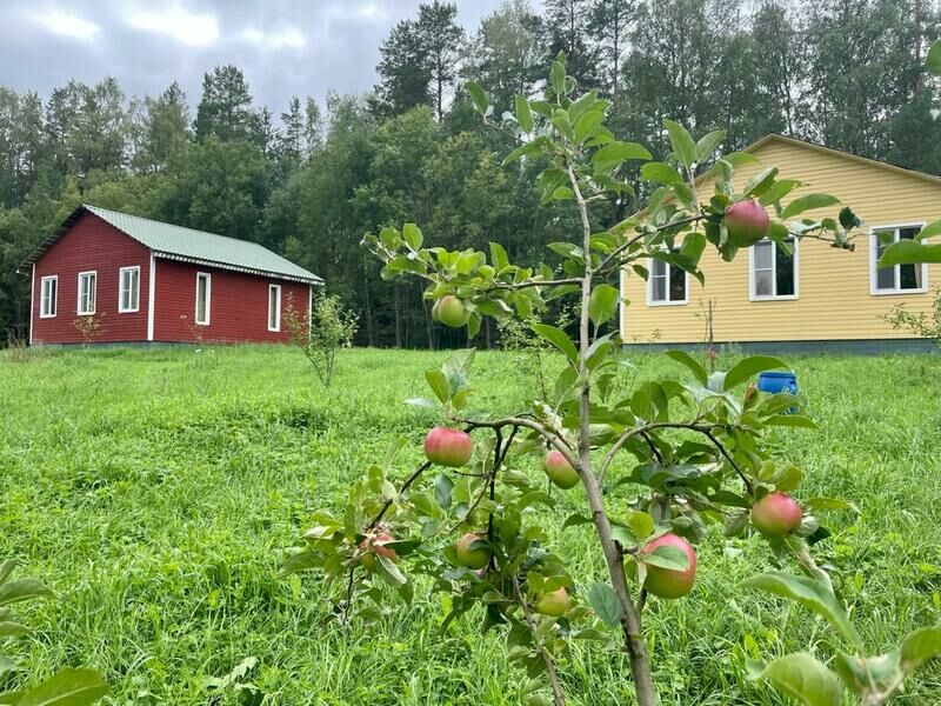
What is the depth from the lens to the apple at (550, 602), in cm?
87.8
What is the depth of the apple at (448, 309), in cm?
86.8
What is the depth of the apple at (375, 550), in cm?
80.8
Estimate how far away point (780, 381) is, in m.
4.828
